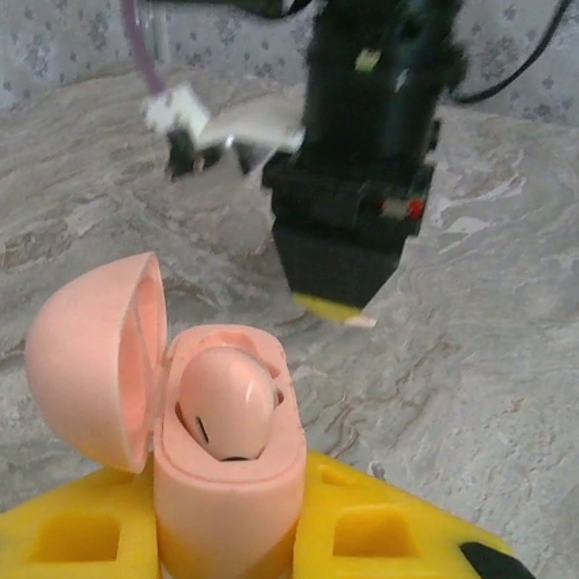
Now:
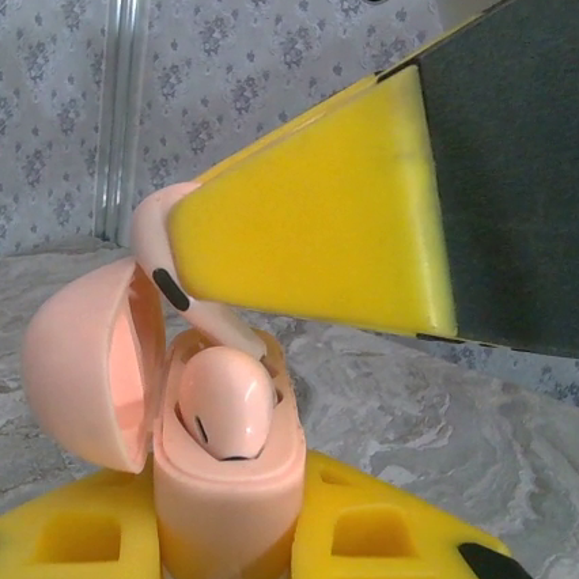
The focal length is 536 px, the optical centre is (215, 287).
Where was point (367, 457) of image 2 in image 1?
[438, 213]
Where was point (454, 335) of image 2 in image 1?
moved
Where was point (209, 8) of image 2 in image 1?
out of view
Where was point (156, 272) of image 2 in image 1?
moved
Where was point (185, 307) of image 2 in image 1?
moved
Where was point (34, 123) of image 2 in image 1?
out of view
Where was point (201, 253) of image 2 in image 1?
moved
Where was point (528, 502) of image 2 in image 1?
out of view
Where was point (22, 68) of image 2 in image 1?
out of view
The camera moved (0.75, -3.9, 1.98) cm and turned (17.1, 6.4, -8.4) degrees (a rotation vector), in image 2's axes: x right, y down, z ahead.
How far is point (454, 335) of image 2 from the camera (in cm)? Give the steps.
Match in image 1: it moved, so can't triangulate
Depth by eye ≈ 6.9 cm
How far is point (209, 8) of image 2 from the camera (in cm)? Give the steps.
Match in image 1: out of view, so can't triangulate
Depth by eye ≈ 68.0 cm
